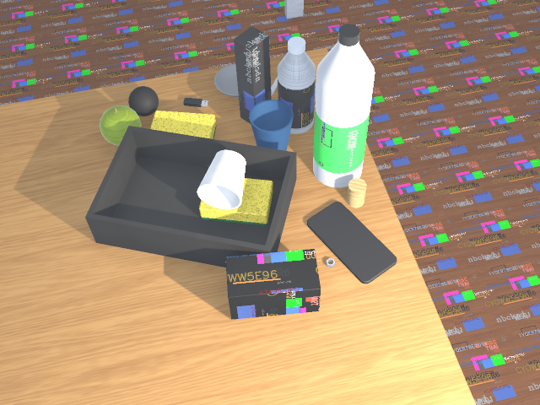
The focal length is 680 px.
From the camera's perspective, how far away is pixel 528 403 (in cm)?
184.2

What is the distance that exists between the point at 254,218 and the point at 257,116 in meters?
0.198

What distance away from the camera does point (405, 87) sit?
2.560m

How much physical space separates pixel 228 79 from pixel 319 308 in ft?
1.755

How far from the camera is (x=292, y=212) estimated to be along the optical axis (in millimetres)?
1166

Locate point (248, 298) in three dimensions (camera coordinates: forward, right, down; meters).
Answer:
(0.999, -0.032, 0.140)

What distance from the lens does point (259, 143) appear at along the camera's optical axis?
121.0 centimetres

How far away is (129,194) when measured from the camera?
1.194 m

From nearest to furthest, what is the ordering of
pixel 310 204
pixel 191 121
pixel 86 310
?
pixel 86 310 → pixel 310 204 → pixel 191 121

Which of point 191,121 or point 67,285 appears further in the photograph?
point 191,121

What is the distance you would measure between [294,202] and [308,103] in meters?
0.182

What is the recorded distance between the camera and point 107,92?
1349mm

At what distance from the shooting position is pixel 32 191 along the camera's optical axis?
120.8 centimetres

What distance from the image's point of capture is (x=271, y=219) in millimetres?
1155

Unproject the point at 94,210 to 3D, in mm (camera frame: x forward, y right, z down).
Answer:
(1087, -281, 13)

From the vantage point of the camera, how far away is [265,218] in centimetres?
112.8

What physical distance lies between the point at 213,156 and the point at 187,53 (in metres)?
1.608

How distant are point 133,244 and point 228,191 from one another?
0.178 m

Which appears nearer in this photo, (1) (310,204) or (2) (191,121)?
(1) (310,204)

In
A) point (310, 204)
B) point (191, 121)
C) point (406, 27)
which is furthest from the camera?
point (406, 27)

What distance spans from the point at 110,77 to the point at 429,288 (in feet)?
4.746

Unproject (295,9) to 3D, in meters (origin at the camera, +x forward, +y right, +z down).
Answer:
(2.778, 0.105, -0.786)
